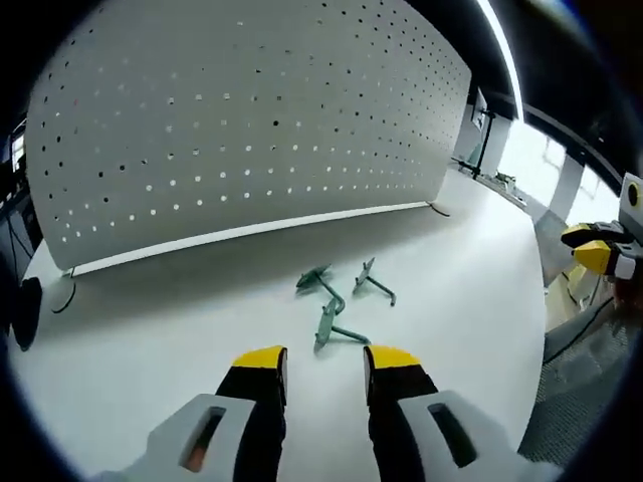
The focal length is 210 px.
<question>Taking depth into account, what's the distance between the spot at pixel (343,385) and the upright white pegboard seen at (251,121)?</question>
<answer>23.3 cm</answer>
<question>which one is more distant the upright white pegboard seen at (251,121) or the spot at pixel (443,238)</question>
<answer>The spot at pixel (443,238)</answer>
<question>If I'm looking through this camera, how far away is the spot at pixel (310,172)?</question>
<answer>24.2 cm</answer>
<question>Tell me whether the spot at pixel (343,385) is closer to the camera than the spot at pixel (341,240). Return a boolean.</question>
<answer>True</answer>
<question>Which one is closer up, the spot at pixel (449,214) or the spot at pixel (177,250)?</question>
<answer>The spot at pixel (177,250)</answer>
<question>Report the point-to-point distance between the spot at pixel (443,238) and the spot at pixel (177,250).</question>
<answer>39.6 cm</answer>
<question>How far are the spot at pixel (449,214) and the spot at pixel (341,240) from each other?</question>
<answer>34.6 cm</answer>
